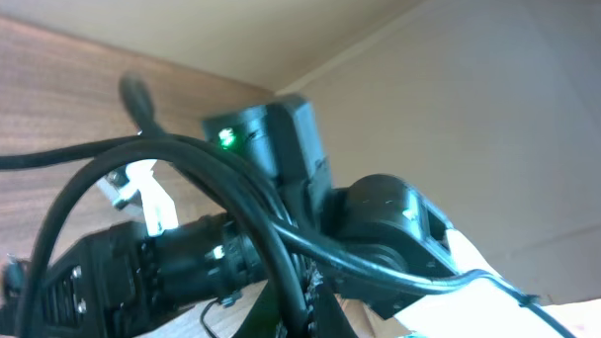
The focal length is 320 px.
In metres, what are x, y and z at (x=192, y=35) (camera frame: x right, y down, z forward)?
(-0.199, -0.247, 0.591)

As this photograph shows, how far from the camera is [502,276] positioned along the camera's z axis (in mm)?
749

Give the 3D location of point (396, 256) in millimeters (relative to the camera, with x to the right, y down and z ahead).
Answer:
(54, 49, 179)

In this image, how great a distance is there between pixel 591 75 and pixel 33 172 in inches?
38.69

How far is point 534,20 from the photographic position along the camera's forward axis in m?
0.71

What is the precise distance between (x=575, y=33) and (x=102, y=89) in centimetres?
91.8

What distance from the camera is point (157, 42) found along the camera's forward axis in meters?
0.57

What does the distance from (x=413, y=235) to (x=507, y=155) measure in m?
0.70

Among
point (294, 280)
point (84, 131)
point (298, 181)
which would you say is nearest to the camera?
point (294, 280)

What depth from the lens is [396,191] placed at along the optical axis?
0.712 ft

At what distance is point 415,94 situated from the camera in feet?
2.70

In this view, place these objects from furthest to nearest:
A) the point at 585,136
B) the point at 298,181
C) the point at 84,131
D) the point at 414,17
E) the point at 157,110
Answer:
the point at 414,17 → the point at 585,136 → the point at 157,110 → the point at 84,131 → the point at 298,181

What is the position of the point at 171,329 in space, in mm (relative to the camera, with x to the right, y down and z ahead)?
(-171, 213, 419)

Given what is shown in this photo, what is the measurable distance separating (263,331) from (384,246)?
13.5 centimetres

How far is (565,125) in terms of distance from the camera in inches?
27.09

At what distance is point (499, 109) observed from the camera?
2.435ft

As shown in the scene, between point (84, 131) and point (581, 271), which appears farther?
point (581, 271)

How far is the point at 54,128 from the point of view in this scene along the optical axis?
15.73 inches

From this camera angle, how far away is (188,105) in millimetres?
632

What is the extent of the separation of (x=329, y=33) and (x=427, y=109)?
0.31 meters

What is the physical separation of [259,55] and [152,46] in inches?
10.00

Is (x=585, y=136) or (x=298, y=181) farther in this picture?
(x=585, y=136)
